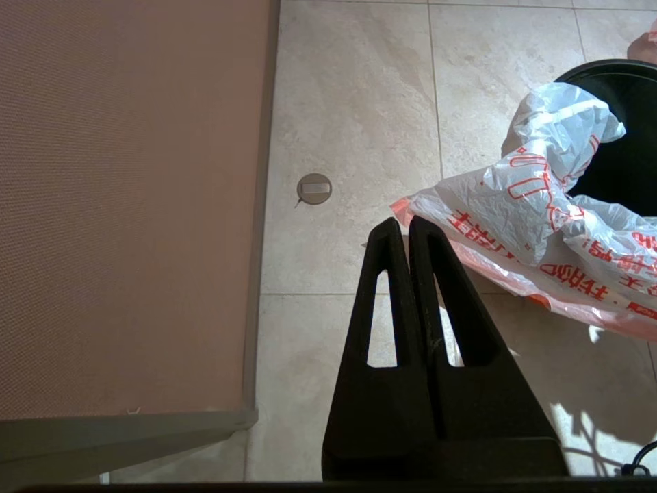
Input: Find the distance between the spot at (266, 469) and the camera. (Unit: centimetres) Don't use digits.
Output: Sixty centimetres
Input: Say the depth of the spot at (641, 279). (Unit: centimetres) Don't use digits.
Output: Thirty-nine centimetres
Input: distance from the spot at (382, 42) to the spot at (266, 469) in centimetres? Don't use digits.
Output: Eighty centimetres
Input: What distance separates the spot at (278, 34) from the camera in centimetres? Don't use digits.
Output: Ninety-one centimetres
Input: What's the distance to the spot at (552, 237) from the camera position in centimetres? Don't use digits.
Output: Forty-five centimetres
Input: Which one's nearer, the spot at (382, 42) or the spot at (588, 281)?
Output: The spot at (588, 281)
Input: Estimate the camera's range to the spot at (485, 46). (Unit: centimetres) Don't use digits.
Output: Ninety centimetres
